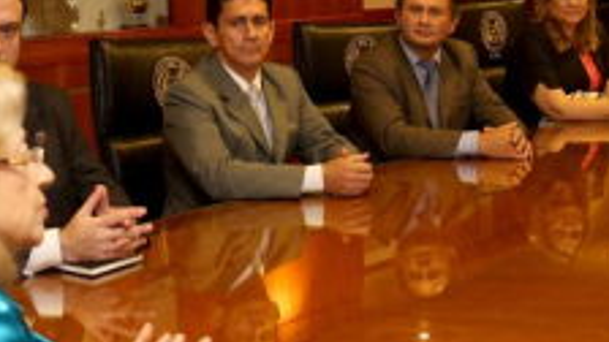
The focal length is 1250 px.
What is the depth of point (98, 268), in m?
2.31
